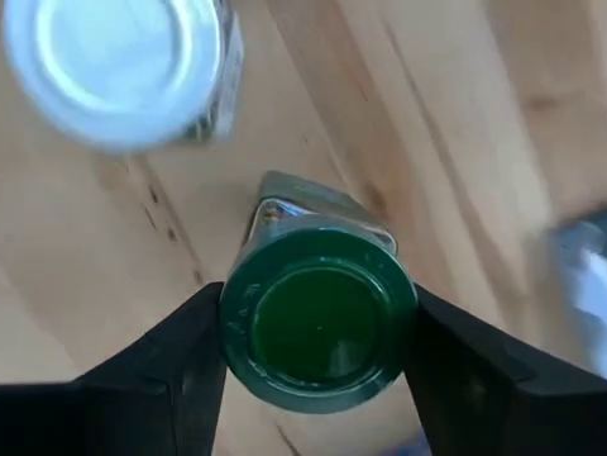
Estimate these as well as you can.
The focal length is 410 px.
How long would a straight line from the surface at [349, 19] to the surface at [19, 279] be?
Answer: 20.8 cm.
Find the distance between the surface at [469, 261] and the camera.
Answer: 22.6 cm.
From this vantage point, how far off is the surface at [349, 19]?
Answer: 18.8 cm.
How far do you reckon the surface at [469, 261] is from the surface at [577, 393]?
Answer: 18.4 cm.
